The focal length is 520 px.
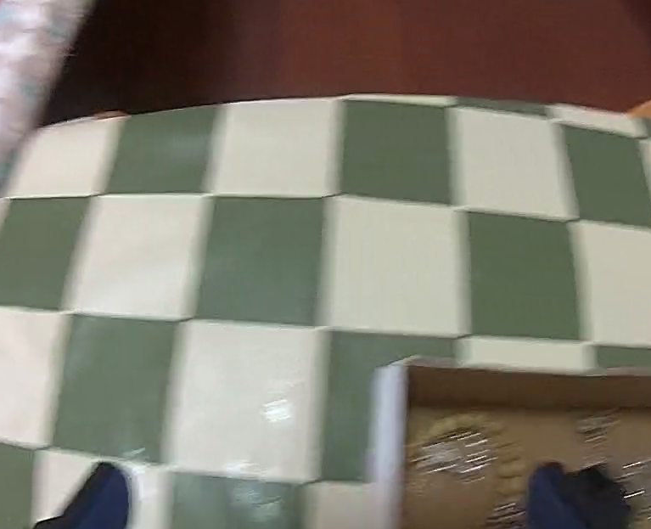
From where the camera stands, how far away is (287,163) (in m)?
0.312

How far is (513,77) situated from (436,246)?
0.806 meters

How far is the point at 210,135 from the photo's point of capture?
1.060 feet

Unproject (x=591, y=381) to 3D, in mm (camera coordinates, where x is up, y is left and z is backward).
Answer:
(-48, -114, -198)

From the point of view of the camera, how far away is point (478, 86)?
925 mm

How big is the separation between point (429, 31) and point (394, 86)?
0.191 m

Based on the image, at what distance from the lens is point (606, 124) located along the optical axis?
0.331m

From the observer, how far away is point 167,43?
97.9 cm

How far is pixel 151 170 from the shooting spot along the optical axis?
0.313 m

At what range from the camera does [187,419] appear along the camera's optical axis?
9.81 inches

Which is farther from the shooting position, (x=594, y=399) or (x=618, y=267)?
(x=618, y=267)

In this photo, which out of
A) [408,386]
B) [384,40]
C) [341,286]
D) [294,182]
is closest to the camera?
[408,386]

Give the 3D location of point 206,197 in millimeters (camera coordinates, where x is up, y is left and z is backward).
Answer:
(41, 70, -303)

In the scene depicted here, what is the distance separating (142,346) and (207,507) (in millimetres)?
92

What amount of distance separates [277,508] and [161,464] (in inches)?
2.48

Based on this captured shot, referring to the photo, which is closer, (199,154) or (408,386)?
(408,386)

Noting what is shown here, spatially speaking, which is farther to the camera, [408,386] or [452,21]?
[452,21]

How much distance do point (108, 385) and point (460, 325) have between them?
0.627ft

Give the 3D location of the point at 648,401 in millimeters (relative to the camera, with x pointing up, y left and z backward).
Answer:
(-67, -169, -227)

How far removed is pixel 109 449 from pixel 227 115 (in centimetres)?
21.7

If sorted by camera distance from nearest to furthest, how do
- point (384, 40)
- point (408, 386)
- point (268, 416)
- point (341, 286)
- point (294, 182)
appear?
1. point (408, 386)
2. point (268, 416)
3. point (341, 286)
4. point (294, 182)
5. point (384, 40)

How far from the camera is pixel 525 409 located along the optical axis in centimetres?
24.7

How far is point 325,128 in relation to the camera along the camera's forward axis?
0.323 meters
